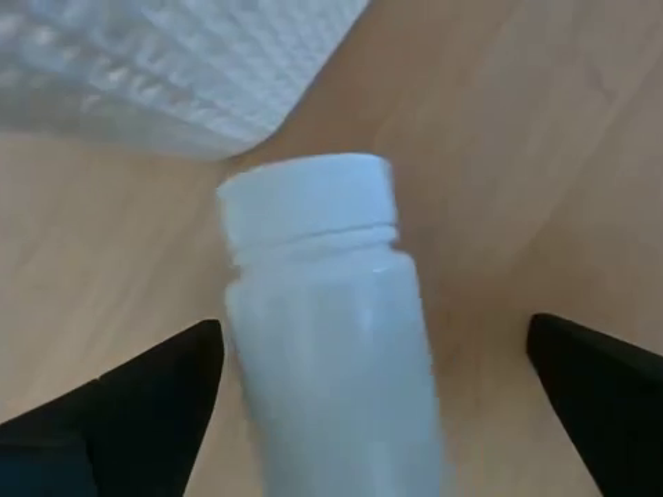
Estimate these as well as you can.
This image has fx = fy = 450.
Say how far the point at (502, 416) is from the point at (503, 36).
A) 8.9 centimetres
B) 18.8 centimetres
-> A)
Guess how far the bottle at pixel (326, 325) is from the lens.
A) 8.2 centimetres
B) 14.0 centimetres
-> A)
What's the depth to the point at (390, 323)?
A) 17.9 centimetres
B) 8.4 centimetres
C) 1.9 centimetres
D) 4.0 centimetres
-> B)
Along the viewing direction, how far away is the point at (491, 239)?
A) 15.1 centimetres
B) 10.5 centimetres
-> B)
Tell me how far into the scene the point at (503, 36) sits, measured from the camera.
A) 10.2 centimetres
B) 5.1 centimetres
-> A)
